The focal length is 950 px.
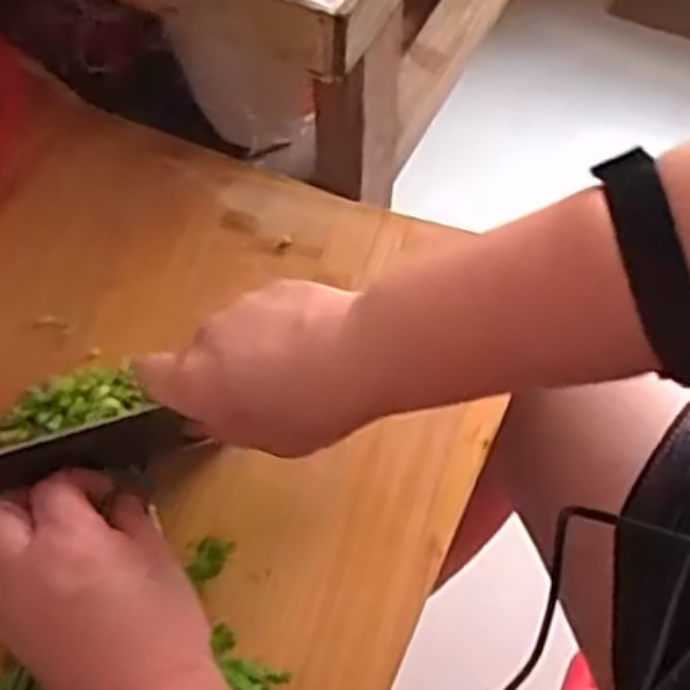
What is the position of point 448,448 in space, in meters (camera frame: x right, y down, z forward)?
(0.056, 0.056, 0.519)

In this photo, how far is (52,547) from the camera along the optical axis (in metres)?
0.405

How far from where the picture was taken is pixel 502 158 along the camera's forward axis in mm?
1486

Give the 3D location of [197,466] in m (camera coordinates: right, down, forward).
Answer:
(-0.077, 0.064, 0.504)

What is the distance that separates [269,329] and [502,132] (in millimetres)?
1143

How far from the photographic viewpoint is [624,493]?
54.1cm

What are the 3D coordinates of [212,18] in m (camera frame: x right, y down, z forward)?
(-0.065, -0.160, 0.461)

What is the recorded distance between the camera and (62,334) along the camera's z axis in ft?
1.773

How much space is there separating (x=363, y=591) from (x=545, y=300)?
197mm

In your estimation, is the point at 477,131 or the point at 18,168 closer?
the point at 18,168

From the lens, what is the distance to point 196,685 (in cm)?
37.4

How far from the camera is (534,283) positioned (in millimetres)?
352

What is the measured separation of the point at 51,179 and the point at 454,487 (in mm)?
305

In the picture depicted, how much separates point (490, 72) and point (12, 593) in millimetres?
1189

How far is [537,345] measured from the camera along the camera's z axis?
1.188 ft

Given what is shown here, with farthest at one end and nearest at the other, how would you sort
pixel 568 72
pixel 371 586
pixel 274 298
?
pixel 568 72, pixel 371 586, pixel 274 298

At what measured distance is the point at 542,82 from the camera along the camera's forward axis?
4.708ft

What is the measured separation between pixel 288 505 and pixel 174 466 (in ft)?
0.209

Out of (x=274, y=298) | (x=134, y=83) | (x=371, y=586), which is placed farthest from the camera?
(x=134, y=83)

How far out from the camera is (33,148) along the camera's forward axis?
0.592 metres

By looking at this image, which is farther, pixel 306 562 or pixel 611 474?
pixel 611 474

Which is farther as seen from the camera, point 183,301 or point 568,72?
point 568,72

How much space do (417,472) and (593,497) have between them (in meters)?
0.124
